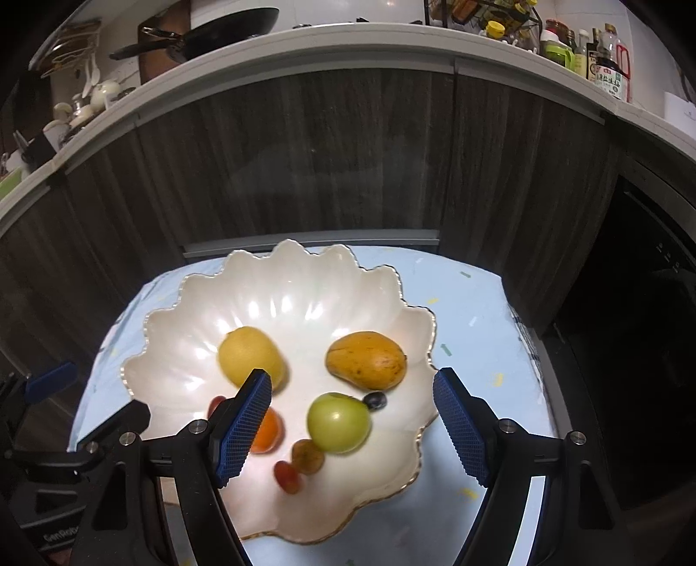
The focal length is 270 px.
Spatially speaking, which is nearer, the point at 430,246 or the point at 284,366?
the point at 284,366

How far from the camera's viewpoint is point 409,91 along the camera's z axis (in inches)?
12.57

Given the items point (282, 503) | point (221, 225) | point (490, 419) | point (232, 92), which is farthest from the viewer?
point (221, 225)

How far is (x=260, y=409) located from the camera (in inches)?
3.84

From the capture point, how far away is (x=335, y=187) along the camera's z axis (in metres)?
0.45

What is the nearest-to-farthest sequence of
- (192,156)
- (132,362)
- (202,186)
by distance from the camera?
(132,362) < (192,156) < (202,186)

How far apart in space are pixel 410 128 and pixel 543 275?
504 mm

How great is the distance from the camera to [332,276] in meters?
0.28

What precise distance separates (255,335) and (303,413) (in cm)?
8.1

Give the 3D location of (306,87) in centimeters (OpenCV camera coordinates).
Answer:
(-7.0, -33.2, 31.8)

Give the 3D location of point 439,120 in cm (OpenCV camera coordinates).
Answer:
(14.4, -29.3, 35.1)

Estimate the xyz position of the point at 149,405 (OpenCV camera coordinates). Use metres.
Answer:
(-0.187, 0.098, 0.182)

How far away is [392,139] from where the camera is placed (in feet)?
1.26

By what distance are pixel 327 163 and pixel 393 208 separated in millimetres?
149

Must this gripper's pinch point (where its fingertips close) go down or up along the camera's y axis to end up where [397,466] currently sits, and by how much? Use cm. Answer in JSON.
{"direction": "down", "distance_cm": 7.0}

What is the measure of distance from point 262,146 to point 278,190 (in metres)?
0.09

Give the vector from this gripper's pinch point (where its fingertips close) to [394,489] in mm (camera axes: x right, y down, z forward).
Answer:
(23, 72, -5)

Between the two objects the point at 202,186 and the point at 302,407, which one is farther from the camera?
the point at 202,186

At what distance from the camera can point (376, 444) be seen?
0.19m

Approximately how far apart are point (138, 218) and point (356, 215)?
1.707 ft

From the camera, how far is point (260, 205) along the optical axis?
0.48m

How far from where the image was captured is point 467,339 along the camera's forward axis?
0.864ft

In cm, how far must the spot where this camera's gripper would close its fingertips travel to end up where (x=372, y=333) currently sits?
10.0

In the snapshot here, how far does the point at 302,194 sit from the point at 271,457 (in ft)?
1.39

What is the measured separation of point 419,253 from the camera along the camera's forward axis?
1.216 feet

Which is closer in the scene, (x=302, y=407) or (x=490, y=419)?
(x=490, y=419)

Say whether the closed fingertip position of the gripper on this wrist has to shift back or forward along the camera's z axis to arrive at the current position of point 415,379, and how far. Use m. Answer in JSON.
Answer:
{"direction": "forward", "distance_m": 0.069}
